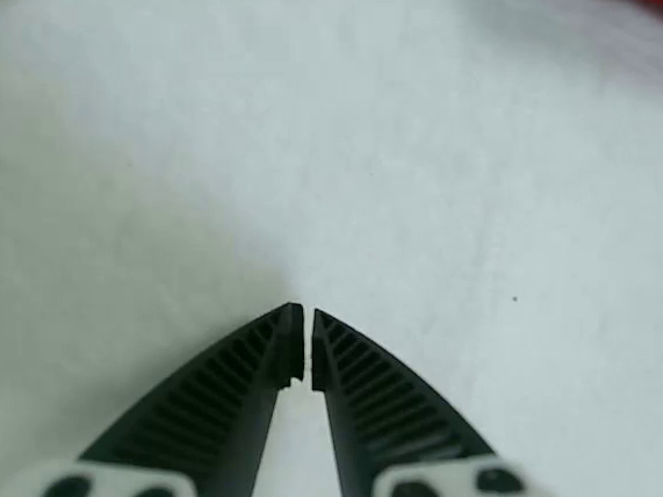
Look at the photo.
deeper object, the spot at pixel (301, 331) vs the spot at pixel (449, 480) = The spot at pixel (301, 331).
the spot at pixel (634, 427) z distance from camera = 155 mm.
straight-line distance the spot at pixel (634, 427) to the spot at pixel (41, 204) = 172 mm.
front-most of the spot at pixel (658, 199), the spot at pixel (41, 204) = The spot at pixel (41, 204).
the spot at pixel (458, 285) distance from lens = 143 mm.
